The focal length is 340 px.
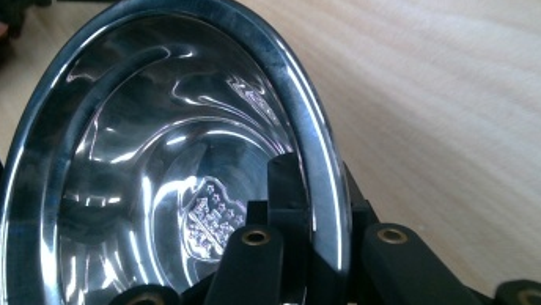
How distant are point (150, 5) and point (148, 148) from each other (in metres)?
0.083

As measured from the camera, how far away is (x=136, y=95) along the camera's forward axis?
0.545ft

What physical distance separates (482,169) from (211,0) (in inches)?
4.55

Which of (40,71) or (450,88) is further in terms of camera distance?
(40,71)

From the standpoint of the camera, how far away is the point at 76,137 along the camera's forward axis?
172mm

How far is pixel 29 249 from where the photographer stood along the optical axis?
0.162 meters

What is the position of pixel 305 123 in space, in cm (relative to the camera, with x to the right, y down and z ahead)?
(0.8, -0.7, 7.8)

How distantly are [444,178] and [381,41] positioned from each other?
0.068 metres

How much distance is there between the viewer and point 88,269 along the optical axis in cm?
16.8

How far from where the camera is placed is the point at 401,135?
0.144 metres

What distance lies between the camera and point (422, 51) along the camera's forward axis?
0.150 meters

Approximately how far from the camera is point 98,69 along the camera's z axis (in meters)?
0.154

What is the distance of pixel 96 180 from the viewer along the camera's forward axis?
0.571 ft

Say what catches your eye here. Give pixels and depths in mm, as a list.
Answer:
- bowl (140, 165): 175 mm

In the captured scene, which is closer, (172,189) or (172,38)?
(172,38)

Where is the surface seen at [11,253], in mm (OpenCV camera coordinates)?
(-118, 46, 155)

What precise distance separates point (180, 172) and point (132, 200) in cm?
3.0

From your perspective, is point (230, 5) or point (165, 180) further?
point (165, 180)
